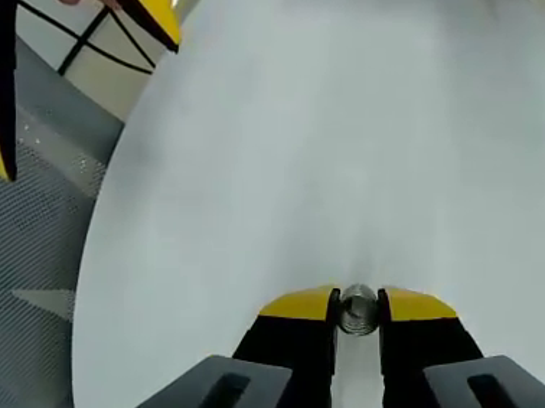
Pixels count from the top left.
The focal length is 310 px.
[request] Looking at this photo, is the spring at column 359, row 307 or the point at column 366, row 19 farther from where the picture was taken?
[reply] The point at column 366, row 19.
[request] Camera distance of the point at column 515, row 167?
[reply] 6.9 inches.
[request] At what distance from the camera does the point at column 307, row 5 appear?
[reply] 10.4 inches.
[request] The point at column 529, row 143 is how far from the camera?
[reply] 6.9 inches.
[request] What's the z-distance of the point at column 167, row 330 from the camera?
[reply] 7.8 inches.
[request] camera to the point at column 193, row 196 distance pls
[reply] 8.8 inches.
